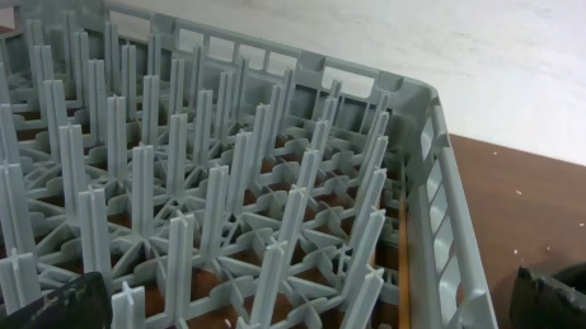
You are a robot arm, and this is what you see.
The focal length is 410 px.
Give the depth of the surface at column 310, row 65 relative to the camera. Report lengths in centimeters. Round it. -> approx. 50 cm
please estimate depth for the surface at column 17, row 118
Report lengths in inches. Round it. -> approx. 17 in
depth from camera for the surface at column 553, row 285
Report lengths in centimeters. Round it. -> approx. 8 cm
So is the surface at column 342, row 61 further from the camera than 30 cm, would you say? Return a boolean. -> true
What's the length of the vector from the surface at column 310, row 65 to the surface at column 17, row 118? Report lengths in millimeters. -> approx. 316 mm
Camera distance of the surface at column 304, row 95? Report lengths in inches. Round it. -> approx. 20 in
